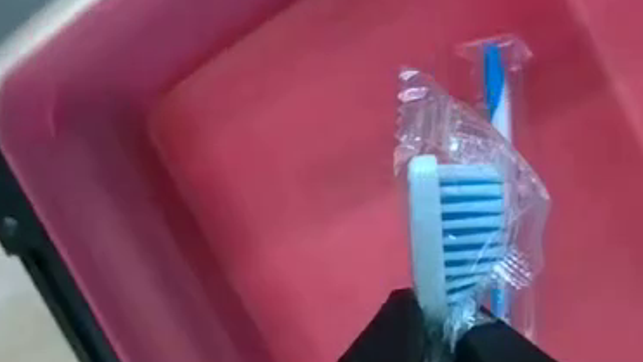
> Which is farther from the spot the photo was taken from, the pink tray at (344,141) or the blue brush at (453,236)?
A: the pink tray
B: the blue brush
A
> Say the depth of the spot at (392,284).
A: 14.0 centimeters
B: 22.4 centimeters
B
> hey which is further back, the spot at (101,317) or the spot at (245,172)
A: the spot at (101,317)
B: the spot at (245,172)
B
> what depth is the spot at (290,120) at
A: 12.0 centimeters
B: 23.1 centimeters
B
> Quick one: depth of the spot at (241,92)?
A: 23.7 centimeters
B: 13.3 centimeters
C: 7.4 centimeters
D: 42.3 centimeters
A
